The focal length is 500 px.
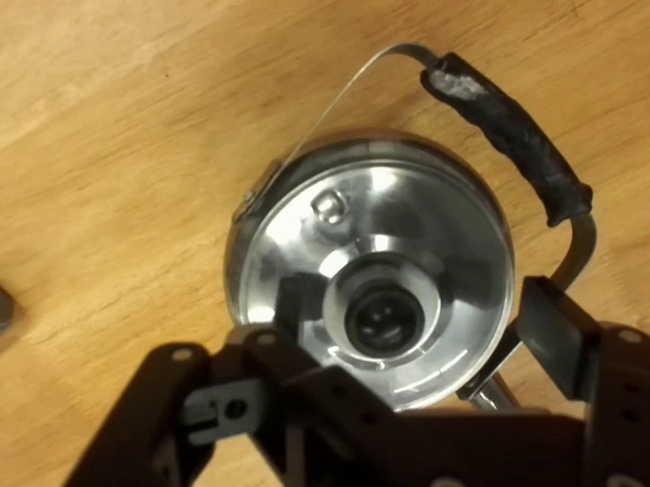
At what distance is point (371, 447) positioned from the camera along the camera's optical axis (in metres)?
0.076

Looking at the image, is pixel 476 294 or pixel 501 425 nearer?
pixel 501 425

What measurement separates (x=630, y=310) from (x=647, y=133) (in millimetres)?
92

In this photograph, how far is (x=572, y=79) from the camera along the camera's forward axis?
23.0cm

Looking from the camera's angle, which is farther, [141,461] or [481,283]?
[481,283]

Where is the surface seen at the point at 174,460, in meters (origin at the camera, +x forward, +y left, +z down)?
(0.091, 0.028, 0.040)

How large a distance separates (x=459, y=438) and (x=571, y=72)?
203mm

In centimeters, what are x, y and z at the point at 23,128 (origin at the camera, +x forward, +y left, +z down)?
(22.8, 13.8, -5.2)

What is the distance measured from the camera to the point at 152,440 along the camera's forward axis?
0.085 m

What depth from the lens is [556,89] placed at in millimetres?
231

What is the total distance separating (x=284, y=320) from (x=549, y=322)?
0.259 ft

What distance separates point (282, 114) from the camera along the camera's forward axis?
0.229m

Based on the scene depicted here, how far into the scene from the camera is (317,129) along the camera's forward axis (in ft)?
0.759

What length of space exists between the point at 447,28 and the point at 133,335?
0.213m

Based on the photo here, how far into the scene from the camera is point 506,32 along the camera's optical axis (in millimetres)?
224

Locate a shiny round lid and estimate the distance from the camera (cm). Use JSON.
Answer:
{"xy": [380, 288], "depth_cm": 14.9}

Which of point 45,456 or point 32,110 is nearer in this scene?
point 32,110

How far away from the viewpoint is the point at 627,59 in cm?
22.9
